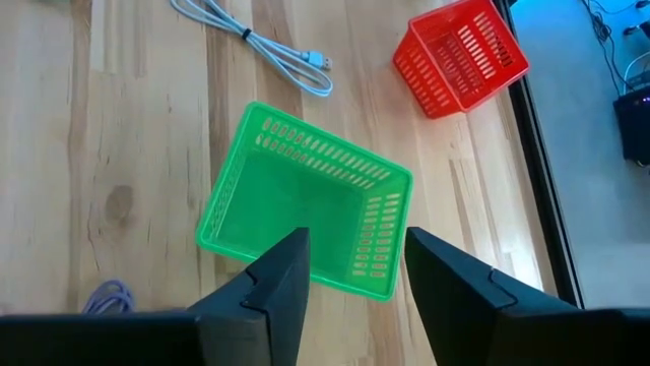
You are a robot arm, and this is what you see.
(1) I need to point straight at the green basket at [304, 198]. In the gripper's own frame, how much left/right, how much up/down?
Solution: left 3.5cm, down 6.2cm
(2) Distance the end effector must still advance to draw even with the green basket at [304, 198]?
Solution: approximately 18.0cm
